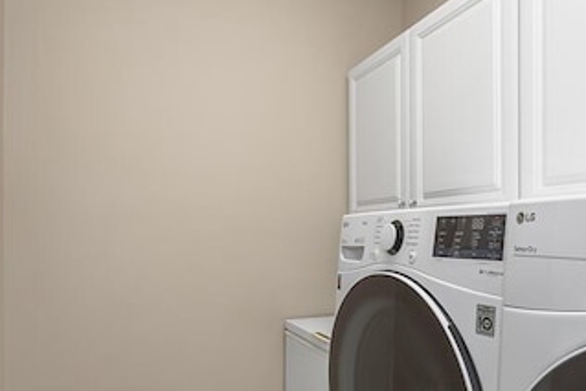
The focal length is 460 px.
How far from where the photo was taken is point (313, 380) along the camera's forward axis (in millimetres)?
1698

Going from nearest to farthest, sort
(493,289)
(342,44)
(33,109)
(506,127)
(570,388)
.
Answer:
(570,388) → (493,289) → (506,127) → (33,109) → (342,44)

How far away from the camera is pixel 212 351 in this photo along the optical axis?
6.34 feet

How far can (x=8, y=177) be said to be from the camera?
176cm

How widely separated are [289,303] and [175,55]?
1139mm

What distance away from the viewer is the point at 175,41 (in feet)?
6.47

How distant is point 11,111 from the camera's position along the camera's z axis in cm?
177

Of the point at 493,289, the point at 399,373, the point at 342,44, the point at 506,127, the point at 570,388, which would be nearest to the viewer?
the point at 570,388

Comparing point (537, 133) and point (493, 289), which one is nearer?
point (493, 289)

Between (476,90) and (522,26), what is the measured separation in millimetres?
216

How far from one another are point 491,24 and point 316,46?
992 mm

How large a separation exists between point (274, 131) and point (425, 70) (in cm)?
73

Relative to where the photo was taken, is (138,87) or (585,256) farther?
(138,87)

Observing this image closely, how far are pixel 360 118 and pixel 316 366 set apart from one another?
1.07 m

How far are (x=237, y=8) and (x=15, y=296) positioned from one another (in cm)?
142

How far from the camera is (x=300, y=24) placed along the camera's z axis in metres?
2.17

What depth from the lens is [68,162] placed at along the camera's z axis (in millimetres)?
1819

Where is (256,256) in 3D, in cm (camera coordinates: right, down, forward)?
(-14, 27, 203)

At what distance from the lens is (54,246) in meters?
1.78

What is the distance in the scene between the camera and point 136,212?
1.88 m

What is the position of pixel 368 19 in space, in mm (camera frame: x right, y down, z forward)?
(385, -855, 2299)

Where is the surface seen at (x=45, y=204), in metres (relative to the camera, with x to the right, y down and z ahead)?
(-0.88, 0.04, 1.78)

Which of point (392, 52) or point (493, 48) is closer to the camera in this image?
point (493, 48)
